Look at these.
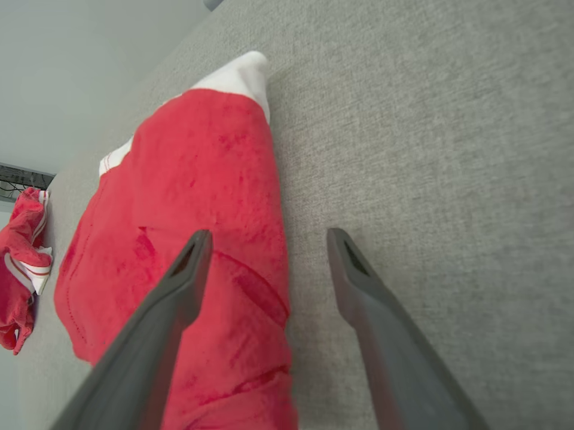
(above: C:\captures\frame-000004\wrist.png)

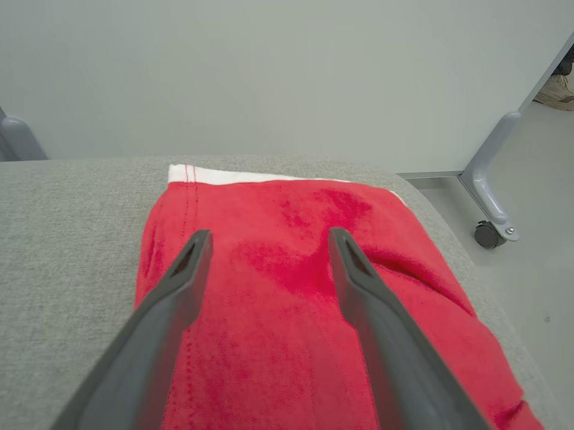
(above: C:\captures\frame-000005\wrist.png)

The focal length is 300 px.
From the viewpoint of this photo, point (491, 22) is 50.3 cm away.
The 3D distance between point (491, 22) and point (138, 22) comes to 56.0 cm.
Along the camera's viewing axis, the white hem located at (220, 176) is 20.9 cm out.
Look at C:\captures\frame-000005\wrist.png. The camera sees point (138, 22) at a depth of 38.3 cm.
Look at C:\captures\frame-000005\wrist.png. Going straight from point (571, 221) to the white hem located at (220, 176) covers 96.6 cm.
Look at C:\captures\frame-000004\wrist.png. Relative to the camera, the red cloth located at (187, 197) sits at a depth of 12.0 cm.
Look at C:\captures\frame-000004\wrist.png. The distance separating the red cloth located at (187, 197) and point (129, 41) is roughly 63.5 cm.
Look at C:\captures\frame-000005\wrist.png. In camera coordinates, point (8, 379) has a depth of 11.9 cm.
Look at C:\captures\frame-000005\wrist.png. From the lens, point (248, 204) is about 18.9 cm away.
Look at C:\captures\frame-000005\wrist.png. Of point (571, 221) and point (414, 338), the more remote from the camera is point (571, 221).
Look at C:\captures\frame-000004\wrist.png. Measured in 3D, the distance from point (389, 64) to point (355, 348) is 11.0 cm.
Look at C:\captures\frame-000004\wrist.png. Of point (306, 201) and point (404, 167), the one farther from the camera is point (306, 201).
